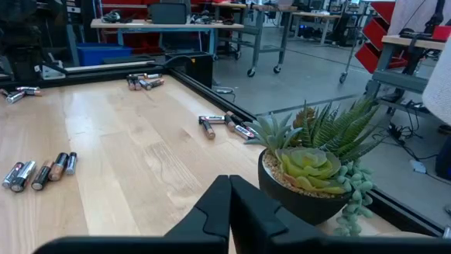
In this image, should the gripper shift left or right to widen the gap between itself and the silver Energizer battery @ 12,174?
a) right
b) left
a
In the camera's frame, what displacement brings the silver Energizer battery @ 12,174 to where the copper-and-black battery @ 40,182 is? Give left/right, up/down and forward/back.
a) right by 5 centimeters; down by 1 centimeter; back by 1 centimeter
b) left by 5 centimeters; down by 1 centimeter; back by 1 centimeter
a
